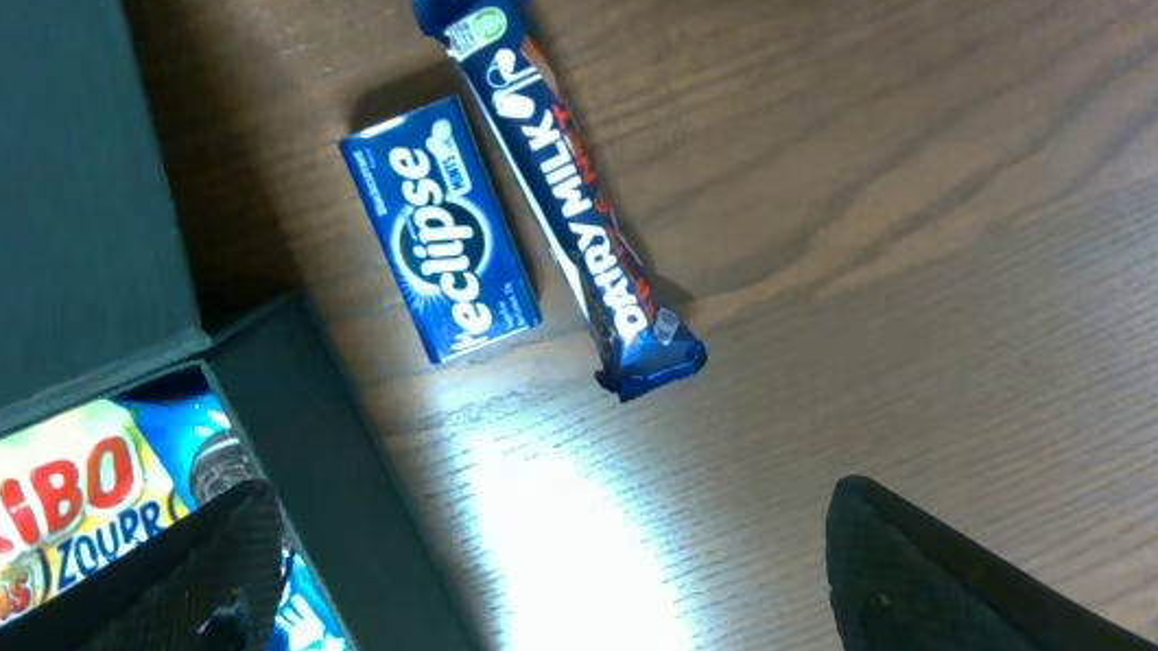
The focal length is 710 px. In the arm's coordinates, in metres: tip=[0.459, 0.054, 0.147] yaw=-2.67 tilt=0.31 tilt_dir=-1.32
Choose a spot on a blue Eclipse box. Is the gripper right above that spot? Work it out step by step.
Blue Eclipse box: at (414, 160)
Where the gripper would land: (518, 329)
Error right in the picture ~ -0.032 m
Error up in the picture ~ 0.053 m
Picture right, in the arm's axes = (cos(yaw), sin(yaw)) = (cos(-2.67), sin(-2.67)) = (-0.891, -0.454)
Picture up, in the arm's axes = (-sin(yaw), cos(yaw)) = (0.454, -0.891)
Move = error right * picture right + error up * picture up = -0.032 * (-0.891, -0.454) + 0.053 * (0.454, -0.891) = (0.053, -0.033) m
Goal = tip + move = (0.459, 0.054) + (0.053, -0.033) = (0.512, 0.021) m
Distance to move = sqrt(0.053**2 + (-0.033)**2) = 0.062 m
Lined up (within 0.02 m)? 0.062 >= 0.02, so no
